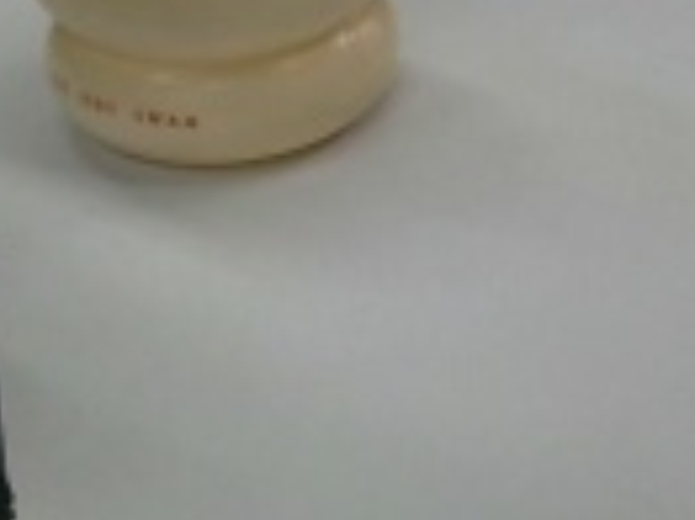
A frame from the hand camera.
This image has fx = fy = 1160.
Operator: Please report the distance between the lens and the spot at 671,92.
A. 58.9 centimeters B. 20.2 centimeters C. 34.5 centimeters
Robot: C. 34.5 centimeters
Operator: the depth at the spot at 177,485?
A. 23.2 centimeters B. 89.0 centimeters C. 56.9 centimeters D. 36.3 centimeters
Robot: A. 23.2 centimeters
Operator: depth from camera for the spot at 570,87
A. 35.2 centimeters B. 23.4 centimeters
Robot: A. 35.2 centimeters
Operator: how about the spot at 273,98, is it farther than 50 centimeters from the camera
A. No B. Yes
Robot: A. No
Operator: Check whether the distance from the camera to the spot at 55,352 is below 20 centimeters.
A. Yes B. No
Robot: B. No
